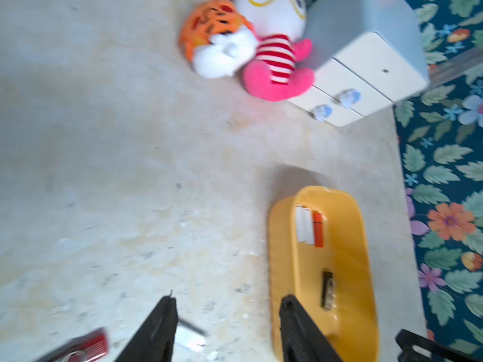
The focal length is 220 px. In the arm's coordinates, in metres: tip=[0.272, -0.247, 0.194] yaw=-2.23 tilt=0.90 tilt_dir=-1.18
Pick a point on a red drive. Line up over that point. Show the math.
Red drive: pixel (86, 349)
Spot straight below the gripper: (145, 269)
Offset right in the image ≈ -0.046 m
Offset up in the image ≈ -0.063 m
Image right, in the arm's axes = (cos(yaw), sin(yaw)) = (cos(-2.23), sin(-2.23)) = (-0.612, -0.790)
Image up, in the arm's axes = (-sin(yaw), cos(yaw)) = (0.790, -0.612)
Move = offset right × image right + offset up × image up = -0.046 × (-0.612, -0.790) + (-0.063) × (0.790, -0.612) = (-0.022, 0.075) m
Goal = tip + move = (0.272, -0.247) + (-0.022, 0.075) = (0.250, -0.172) m
Length of the move = √((-0.022)² + 0.075²) = 0.078 m
Lined up to begin with (within 0.02 m)? 0.078 ≥ 0.02, so no
